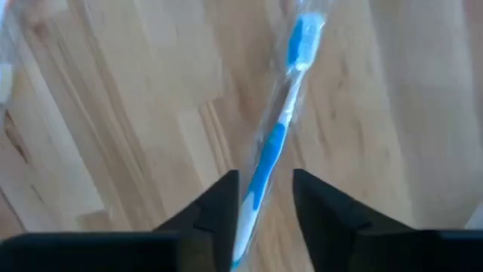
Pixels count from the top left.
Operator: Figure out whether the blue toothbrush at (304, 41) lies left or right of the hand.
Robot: In the photo, the blue toothbrush at (304, 41) is found to the right of the gripper.
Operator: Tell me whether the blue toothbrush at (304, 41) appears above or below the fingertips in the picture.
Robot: The blue toothbrush at (304, 41) appears above the fingertips in the picture.
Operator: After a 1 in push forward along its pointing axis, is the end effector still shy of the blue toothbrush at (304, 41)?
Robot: Yes
